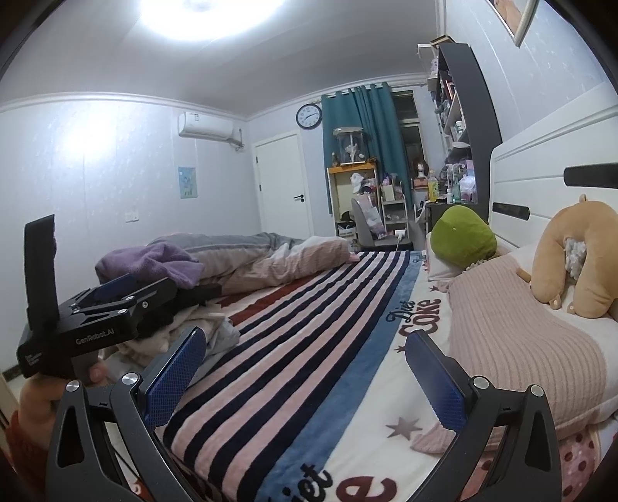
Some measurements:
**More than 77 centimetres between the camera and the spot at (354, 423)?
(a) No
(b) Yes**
a

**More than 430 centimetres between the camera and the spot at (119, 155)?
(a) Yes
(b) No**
b

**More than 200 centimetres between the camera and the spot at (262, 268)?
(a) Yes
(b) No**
b

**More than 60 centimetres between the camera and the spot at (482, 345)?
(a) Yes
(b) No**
b

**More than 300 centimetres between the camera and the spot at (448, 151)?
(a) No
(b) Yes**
a

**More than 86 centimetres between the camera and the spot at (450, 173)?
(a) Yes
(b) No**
a

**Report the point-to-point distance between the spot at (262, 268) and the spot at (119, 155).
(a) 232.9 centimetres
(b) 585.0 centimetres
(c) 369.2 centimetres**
a

